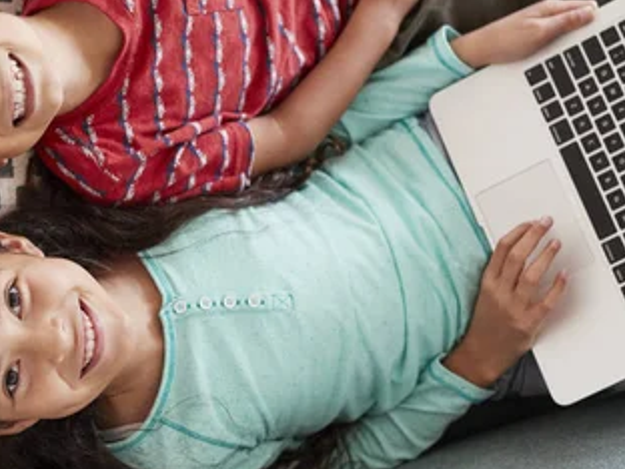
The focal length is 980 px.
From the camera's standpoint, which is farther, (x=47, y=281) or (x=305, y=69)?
(x=305, y=69)

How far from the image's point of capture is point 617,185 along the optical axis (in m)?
1.11

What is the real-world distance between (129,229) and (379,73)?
1.23ft

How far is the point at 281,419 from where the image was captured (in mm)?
1122

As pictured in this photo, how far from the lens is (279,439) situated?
1156 millimetres

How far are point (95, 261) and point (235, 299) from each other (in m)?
0.16

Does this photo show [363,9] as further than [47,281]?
Yes

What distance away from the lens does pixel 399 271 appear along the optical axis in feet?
3.75

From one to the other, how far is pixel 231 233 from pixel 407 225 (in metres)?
0.21

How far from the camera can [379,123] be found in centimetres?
125

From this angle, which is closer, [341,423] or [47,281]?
[47,281]

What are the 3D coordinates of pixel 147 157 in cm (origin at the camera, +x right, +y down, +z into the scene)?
(-19, -9, 111)

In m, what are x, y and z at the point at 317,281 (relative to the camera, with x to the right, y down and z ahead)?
(0.01, 0.05, 1.11)

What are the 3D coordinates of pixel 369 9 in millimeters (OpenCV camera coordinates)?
(71, -280, 1209)

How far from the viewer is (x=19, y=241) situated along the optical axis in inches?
40.6

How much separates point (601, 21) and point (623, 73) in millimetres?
67

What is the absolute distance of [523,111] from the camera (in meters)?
1.16

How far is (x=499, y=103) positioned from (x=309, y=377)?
39cm

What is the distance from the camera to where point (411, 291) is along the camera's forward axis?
114 cm

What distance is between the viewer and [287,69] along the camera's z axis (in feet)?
3.93

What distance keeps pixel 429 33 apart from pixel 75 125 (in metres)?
0.46
